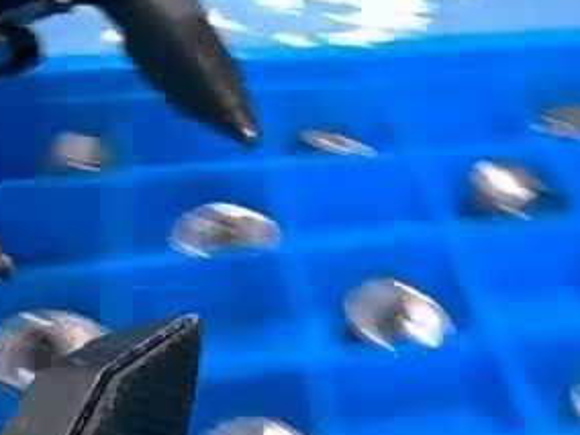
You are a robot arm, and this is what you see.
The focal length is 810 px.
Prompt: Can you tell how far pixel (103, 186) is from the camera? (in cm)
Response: 27.8

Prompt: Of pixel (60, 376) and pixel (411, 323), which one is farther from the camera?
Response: pixel (411, 323)

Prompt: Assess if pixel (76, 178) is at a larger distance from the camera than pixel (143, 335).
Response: yes

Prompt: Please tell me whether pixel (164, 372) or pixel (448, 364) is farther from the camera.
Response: pixel (448, 364)

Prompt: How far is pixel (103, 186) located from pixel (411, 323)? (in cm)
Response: 11.5

